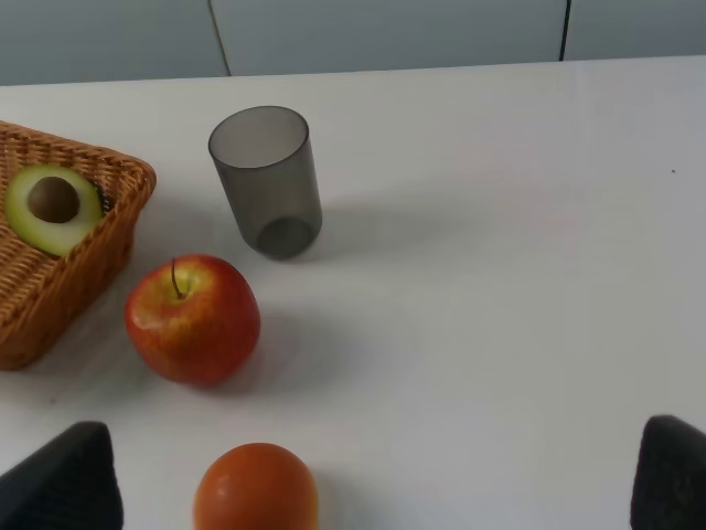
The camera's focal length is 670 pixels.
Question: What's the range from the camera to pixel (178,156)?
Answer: approximately 61.3 centimetres

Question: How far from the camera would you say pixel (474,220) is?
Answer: approximately 52.4 centimetres

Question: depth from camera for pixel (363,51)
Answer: approximately 77.6 centimetres

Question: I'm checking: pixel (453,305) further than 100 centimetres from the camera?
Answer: no

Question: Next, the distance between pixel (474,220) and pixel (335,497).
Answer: approximately 24.1 centimetres

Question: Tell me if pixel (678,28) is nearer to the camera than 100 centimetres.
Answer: yes

